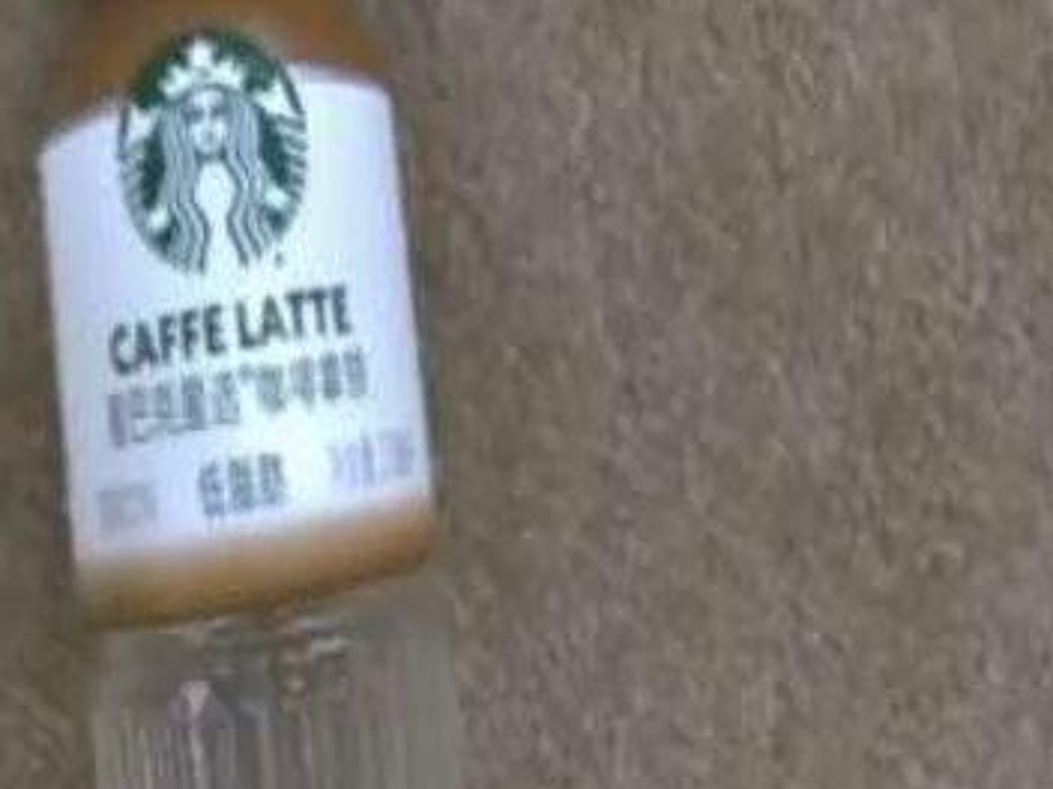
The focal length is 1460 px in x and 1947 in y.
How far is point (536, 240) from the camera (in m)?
0.242
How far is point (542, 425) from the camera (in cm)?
24.1
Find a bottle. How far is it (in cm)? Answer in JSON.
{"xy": [240, 375], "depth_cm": 19.0}
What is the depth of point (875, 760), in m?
0.237
